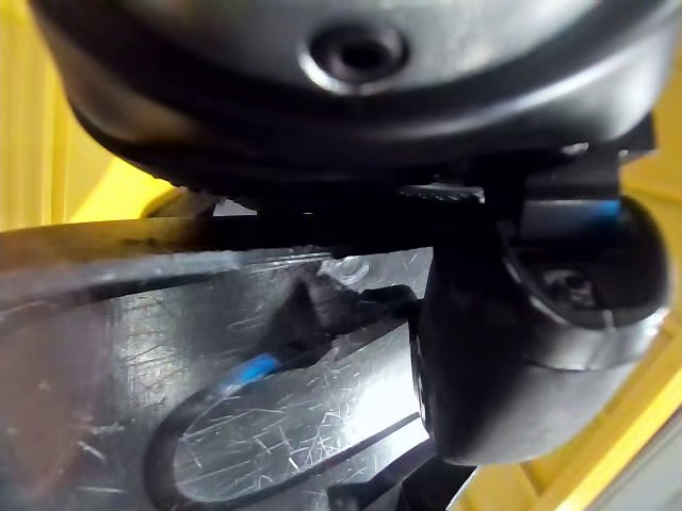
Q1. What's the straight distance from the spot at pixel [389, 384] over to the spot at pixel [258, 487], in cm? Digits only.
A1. 5.2

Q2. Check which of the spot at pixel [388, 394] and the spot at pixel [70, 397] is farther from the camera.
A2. spot at pixel [388, 394]

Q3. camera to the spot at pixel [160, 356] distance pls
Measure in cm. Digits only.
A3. 6.8

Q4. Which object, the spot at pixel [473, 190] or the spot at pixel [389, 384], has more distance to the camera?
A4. spot at pixel [389, 384]

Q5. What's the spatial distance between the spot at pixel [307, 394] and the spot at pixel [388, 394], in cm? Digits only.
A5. 3.3

